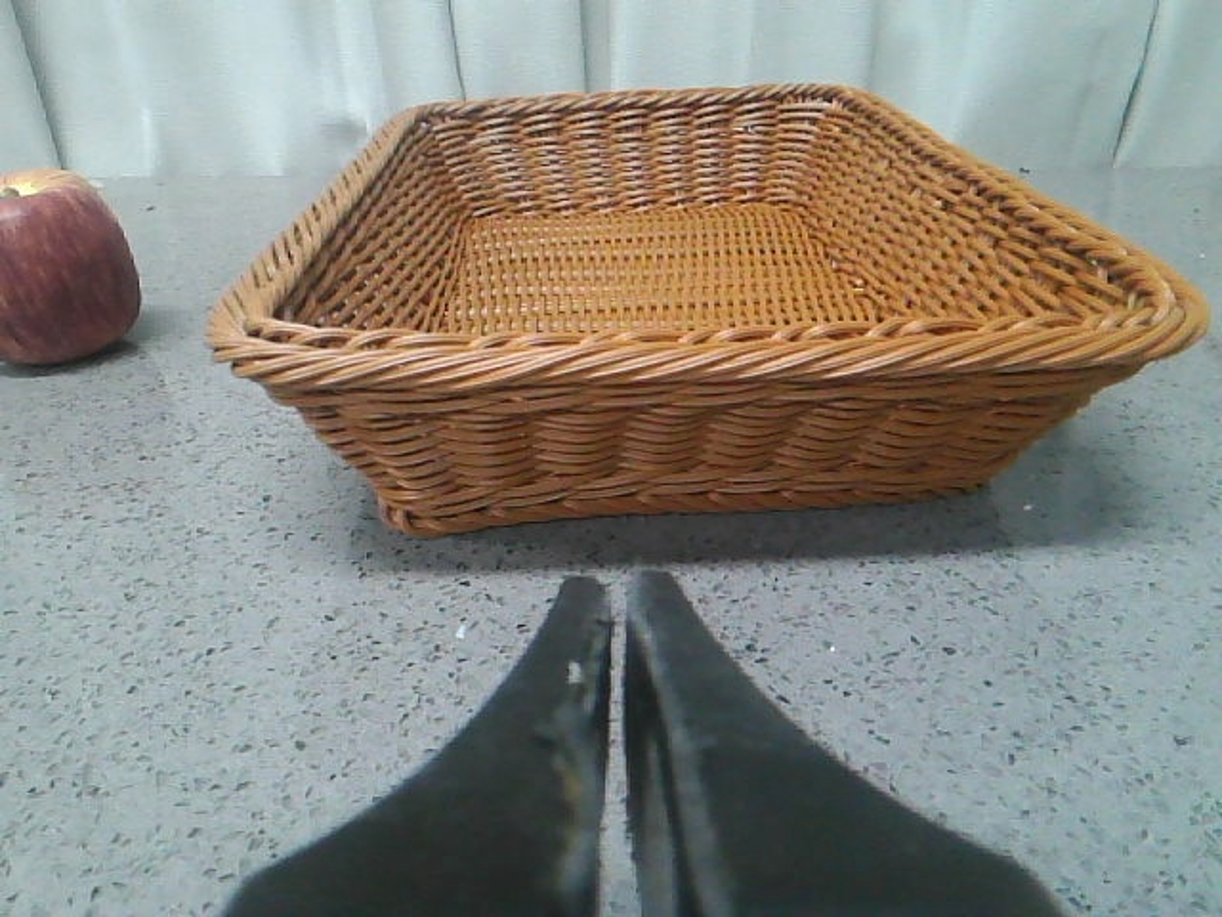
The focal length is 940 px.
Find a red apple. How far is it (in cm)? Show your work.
Position in the image: (62, 264)
Endpoints: (70, 174), (70, 362)
Size in the image = 362 - 174 = 188 px
Real size ~ 7.0 cm
Depth = focal length * real size / size in the image = 940 * 7.0 / 188 = 35.0 cm
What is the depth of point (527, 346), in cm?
20.9
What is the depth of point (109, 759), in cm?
19.4
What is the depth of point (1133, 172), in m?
0.612
